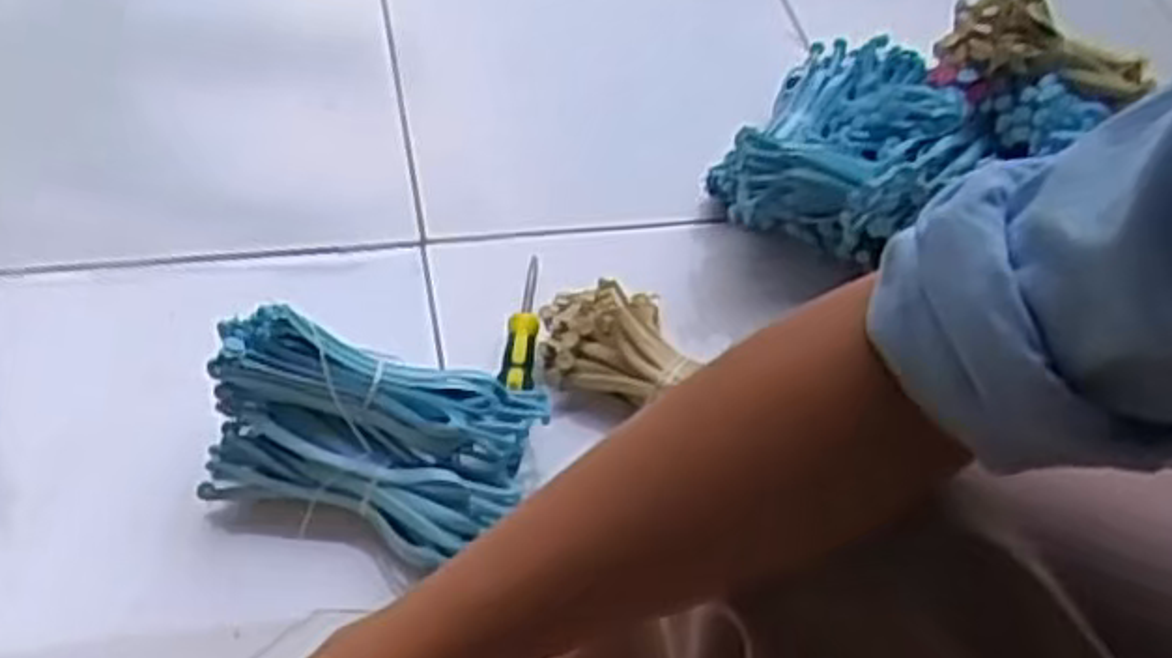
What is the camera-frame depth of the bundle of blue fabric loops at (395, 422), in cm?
79.2
